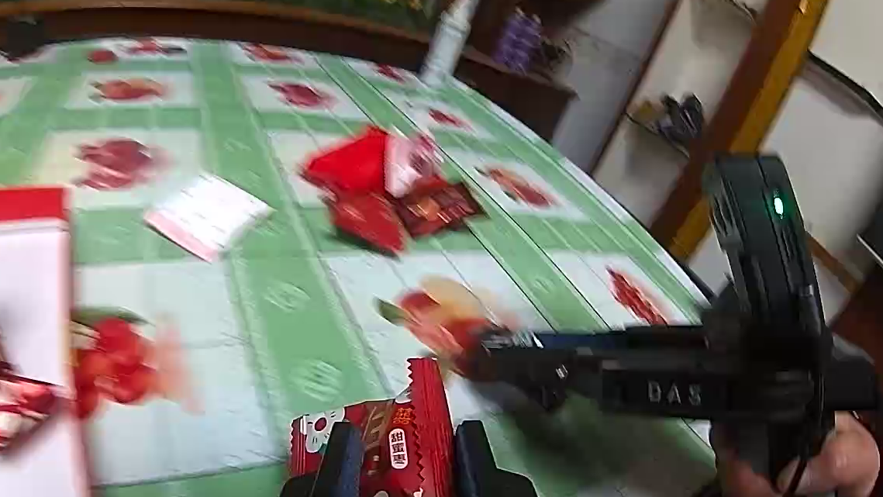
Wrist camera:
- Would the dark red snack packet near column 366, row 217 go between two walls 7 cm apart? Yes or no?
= Yes.
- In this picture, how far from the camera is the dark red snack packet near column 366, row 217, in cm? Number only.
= 30.8
